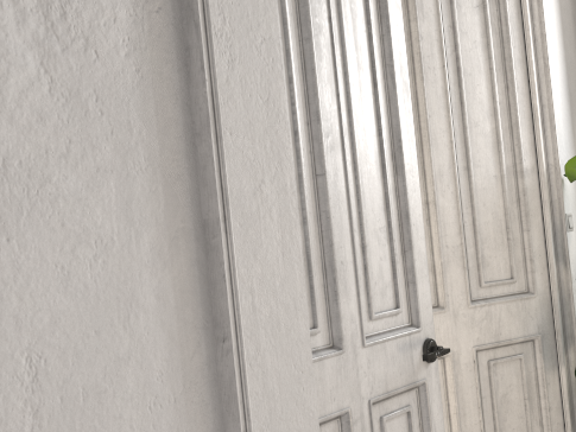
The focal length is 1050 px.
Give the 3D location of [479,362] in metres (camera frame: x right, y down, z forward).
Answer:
(0.76, 0.58, 4.16)

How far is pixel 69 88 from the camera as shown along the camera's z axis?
2.17 metres

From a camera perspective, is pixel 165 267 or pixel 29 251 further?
pixel 165 267

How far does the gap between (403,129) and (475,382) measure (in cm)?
121

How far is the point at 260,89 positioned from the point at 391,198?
787mm

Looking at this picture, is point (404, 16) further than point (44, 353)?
Yes

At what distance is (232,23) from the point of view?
2.67m

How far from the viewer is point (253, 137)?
106 inches

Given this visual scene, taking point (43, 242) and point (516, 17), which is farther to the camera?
point (516, 17)

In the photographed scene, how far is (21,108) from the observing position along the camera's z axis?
2065 mm

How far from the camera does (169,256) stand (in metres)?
2.38

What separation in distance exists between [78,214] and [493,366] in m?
2.47

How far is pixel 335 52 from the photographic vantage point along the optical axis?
3.11m

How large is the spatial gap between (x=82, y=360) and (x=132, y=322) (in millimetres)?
167

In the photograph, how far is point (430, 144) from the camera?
160 inches

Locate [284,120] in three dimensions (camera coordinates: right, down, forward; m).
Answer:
(-0.01, -0.26, 2.82)

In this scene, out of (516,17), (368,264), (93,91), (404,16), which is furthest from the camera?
(516,17)

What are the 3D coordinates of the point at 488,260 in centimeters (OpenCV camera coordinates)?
(81, 18, 423)

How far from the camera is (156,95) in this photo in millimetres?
2400

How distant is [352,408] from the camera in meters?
3.01

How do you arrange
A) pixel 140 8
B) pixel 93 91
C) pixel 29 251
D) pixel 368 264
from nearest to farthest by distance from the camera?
pixel 29 251
pixel 93 91
pixel 140 8
pixel 368 264

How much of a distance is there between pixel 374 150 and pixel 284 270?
2.33 ft

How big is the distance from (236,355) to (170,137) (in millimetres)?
552
